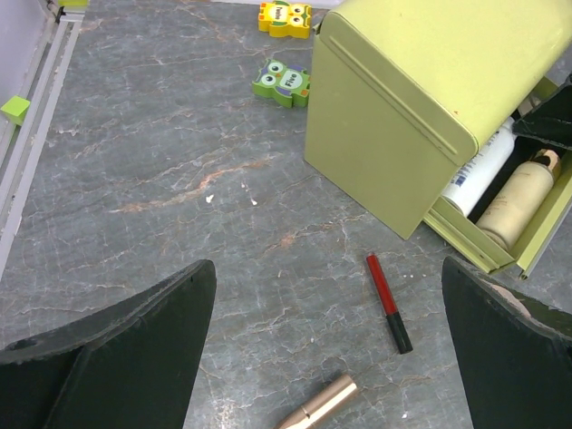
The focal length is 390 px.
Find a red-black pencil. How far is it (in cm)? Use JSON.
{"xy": [389, 304], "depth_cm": 38.3}
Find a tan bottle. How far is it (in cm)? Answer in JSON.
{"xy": [514, 206], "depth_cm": 39.8}
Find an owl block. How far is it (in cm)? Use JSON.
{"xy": [285, 18], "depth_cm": 52.9}
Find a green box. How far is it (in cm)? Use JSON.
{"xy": [426, 74], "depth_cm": 27.3}
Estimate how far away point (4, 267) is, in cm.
36.7
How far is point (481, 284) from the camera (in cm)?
11.3
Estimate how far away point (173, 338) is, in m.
0.11
